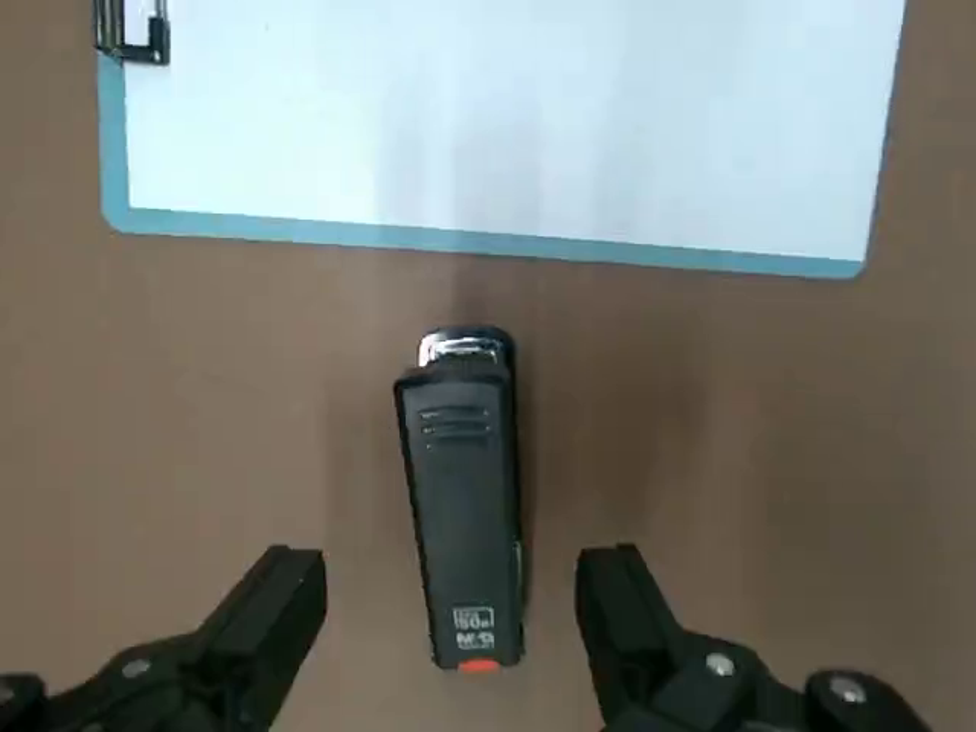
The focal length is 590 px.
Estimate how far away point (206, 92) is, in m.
0.23
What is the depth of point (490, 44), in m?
0.23
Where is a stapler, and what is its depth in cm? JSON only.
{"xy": [461, 496], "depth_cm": 17.6}
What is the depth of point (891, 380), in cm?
24.8
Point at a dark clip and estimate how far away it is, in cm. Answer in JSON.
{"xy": [130, 29], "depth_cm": 22.1}
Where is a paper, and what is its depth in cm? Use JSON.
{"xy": [505, 124], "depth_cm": 23.1}
